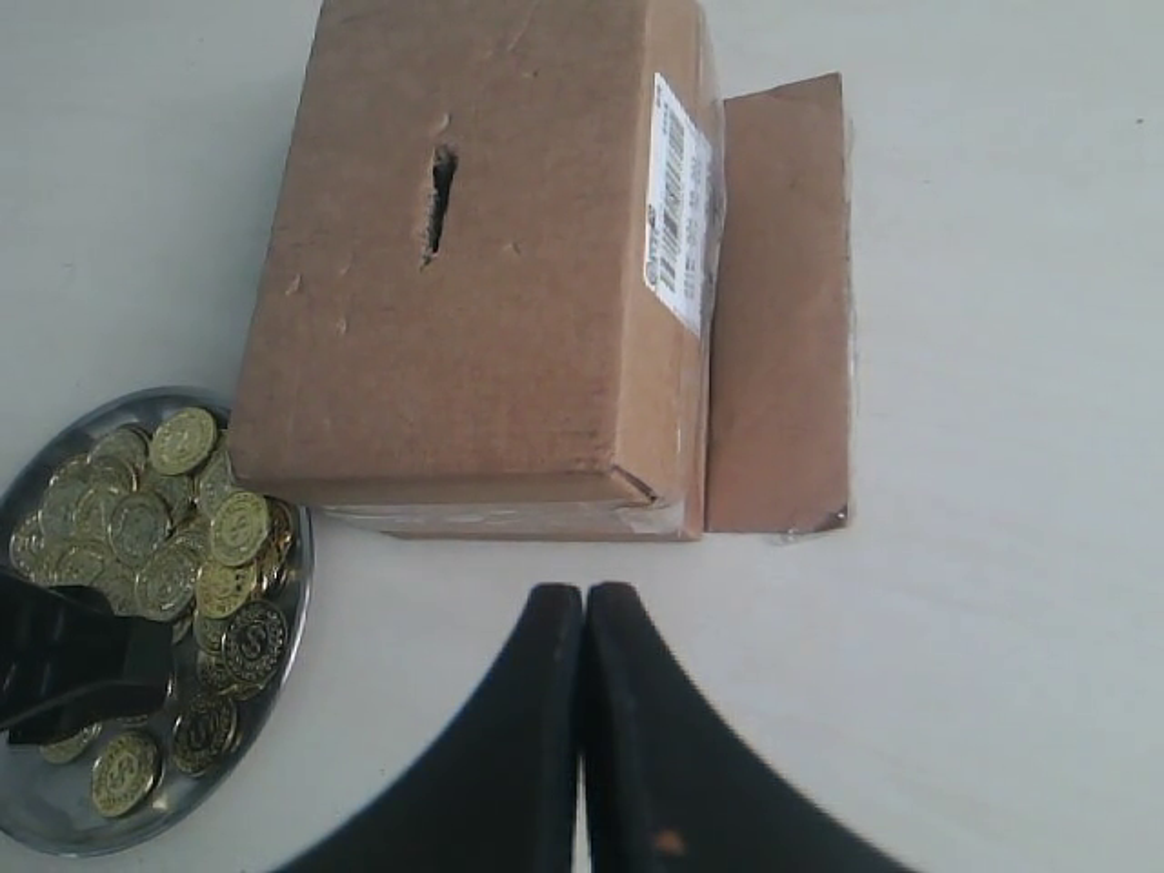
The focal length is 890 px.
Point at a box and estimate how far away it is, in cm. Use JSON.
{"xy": [475, 362], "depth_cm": 26.2}
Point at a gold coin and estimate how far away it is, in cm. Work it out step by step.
Location: (184, 437)
Opposite edges: (151, 463), (213, 421)
Span in pixels = sqrt((213 - 151)^2 + (463 - 421)^2) = 75 px
Actual span ≈ 3.5 cm
Depth = focal length * actual span / span in pixels = 890 * 3.5 / 75 = 41.5 cm
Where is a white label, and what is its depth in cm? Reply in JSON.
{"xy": [681, 150], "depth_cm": 29.8}
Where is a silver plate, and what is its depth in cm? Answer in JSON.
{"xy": [46, 810], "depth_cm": 38.1}
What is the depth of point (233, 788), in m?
0.360
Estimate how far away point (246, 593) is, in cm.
38.3
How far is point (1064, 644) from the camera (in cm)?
27.8
